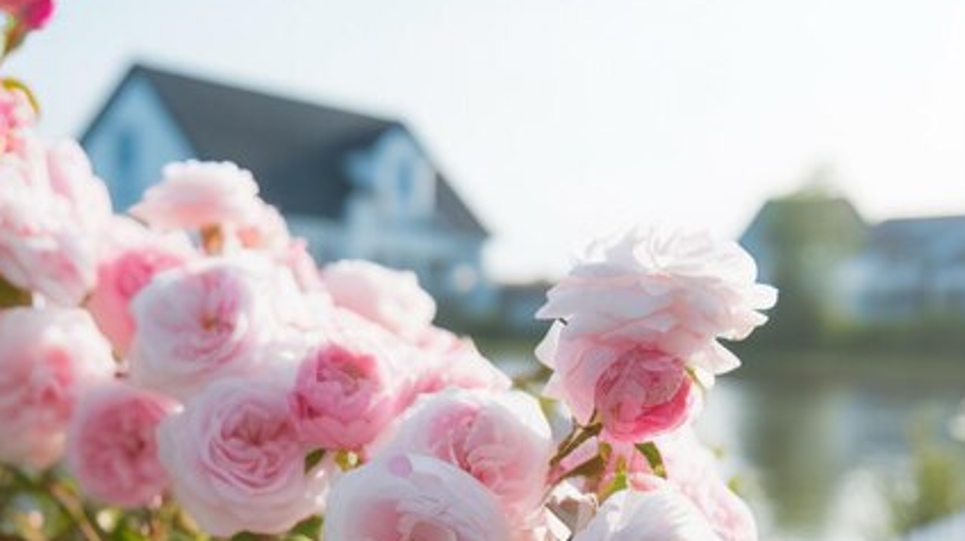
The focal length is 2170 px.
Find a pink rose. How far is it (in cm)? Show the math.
Pixel: (658, 298)
Edge pixels: (538, 312), (772, 289)
Size in pixels = sqrt((772 - 538)^2 + (312 - 289)^2) = 235 px
True size ≈ 8.5 cm
Depth = focal length * true size / size in pixels = 2170 * 8.5 / 235 = 78.5 cm
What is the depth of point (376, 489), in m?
0.765
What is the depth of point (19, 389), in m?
0.917
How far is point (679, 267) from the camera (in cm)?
77.8
